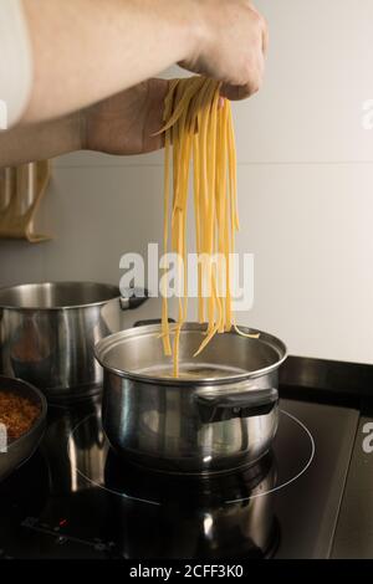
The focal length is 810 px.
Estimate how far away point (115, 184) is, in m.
1.098
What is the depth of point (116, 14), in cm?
63.1
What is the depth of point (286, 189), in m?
1.006
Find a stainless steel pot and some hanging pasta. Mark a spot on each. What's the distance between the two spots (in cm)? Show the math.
Stainless steel pot: at (190, 401), depth ≈ 77.8 cm
Hanging pasta: at (213, 204), depth ≈ 84.7 cm
Gap across the image ≈ 19.9 cm
Depth gap = 84.7 − 77.8 = 6.9 cm
Total distance = √(gap across the image² + depth gap²) = √(19.9² + 6.9²) = 21.1 cm
